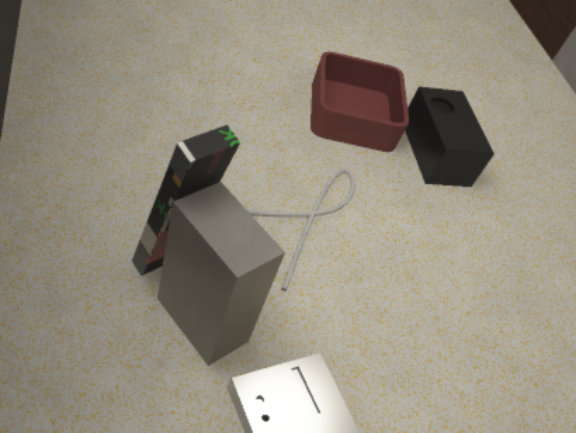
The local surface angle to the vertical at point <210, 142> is 78°.
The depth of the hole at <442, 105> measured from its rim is 0.6 cm.
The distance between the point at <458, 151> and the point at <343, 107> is 16.5 cm.
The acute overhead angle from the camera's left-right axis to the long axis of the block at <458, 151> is 82°.
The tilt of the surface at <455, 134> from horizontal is 0°.
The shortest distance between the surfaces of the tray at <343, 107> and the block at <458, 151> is 1.1 cm.
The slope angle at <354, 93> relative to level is 1°.
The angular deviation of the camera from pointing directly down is 44°.
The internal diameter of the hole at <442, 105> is 3.1 cm.
